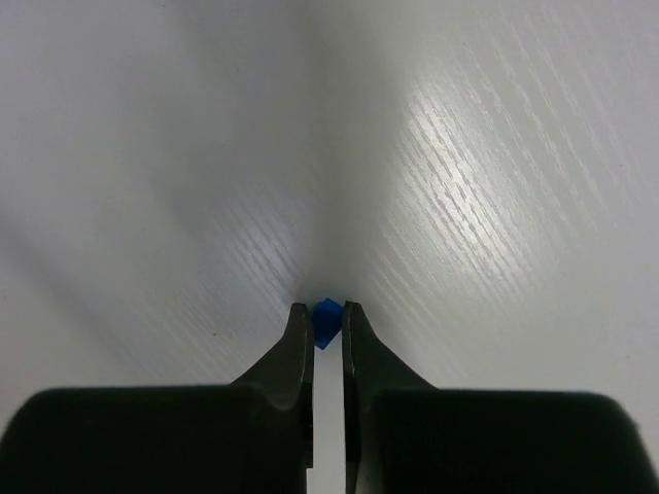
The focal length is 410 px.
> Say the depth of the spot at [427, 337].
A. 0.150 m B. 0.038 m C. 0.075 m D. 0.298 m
A
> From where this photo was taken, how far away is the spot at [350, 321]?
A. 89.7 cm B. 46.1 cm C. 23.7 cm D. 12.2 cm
D
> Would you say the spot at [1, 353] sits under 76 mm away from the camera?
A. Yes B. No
B
